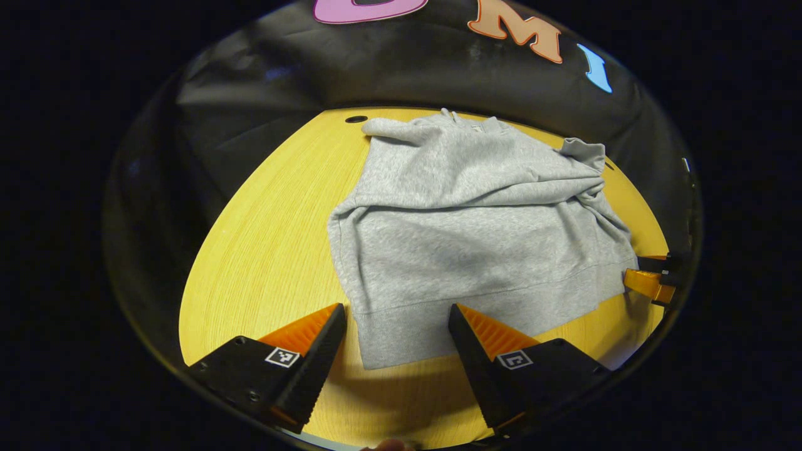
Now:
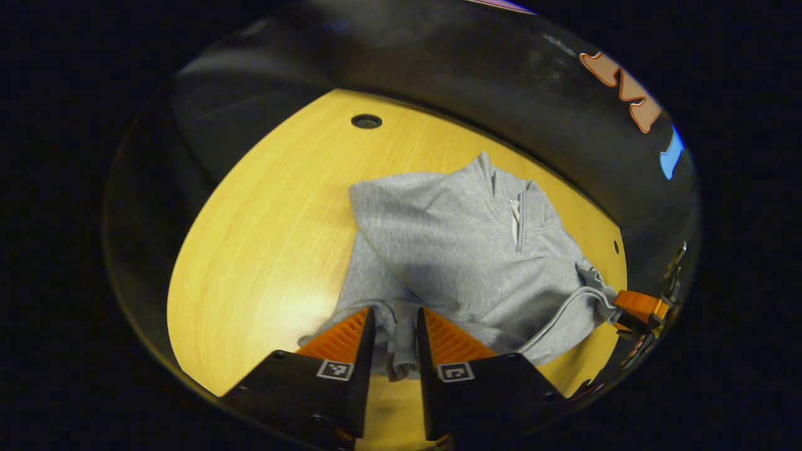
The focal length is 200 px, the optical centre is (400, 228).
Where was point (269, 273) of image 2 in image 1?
[313, 181]
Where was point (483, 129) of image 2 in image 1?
[440, 106]
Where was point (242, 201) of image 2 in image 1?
[286, 161]
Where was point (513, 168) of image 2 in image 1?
[472, 121]
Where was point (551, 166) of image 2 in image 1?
[504, 116]
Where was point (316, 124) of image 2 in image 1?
[325, 125]
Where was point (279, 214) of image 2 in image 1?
[316, 158]
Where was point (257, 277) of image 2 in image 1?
[303, 186]
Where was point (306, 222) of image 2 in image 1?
[336, 156]
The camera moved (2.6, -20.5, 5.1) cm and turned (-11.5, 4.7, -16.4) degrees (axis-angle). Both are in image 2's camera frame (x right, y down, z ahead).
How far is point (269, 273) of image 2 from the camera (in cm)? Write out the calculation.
In image 1: (313, 181)
Lens distortion: too large to triangulate
Estimated depth ≈ 16.6 cm
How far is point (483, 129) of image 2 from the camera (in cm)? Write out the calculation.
In image 1: (440, 106)
Lens distortion: too large to triangulate
Estimated depth ≈ 34.7 cm
